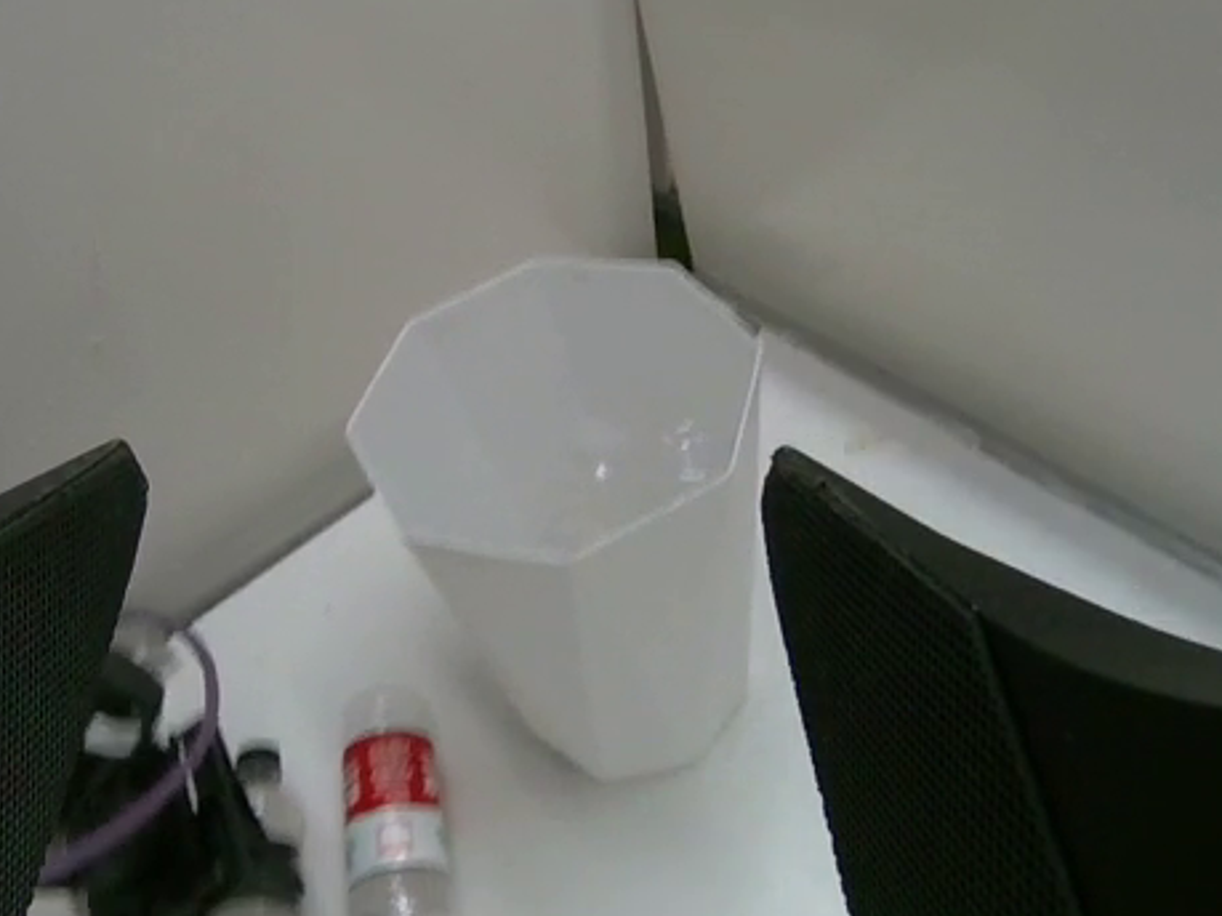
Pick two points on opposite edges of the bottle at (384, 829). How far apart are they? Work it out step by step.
Real size ≈ 5.9 cm
Edge pixels: (348, 831), (444, 828)
Apparent size = sqrt((444 - 348)^2 + (831 - 828)^2) = 96 px
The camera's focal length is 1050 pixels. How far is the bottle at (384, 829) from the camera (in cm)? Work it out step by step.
Depth = focal length * real size / apparent size = 1050 * 5.9 / 96 = 64.5 cm
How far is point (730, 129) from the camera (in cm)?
87.3
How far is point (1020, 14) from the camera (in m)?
0.593
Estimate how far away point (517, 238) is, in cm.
94.0
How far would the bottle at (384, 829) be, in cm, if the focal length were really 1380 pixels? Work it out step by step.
Depth = focal length * real size / apparent size = 1380 * 5.9 / 96 = 84.8 cm
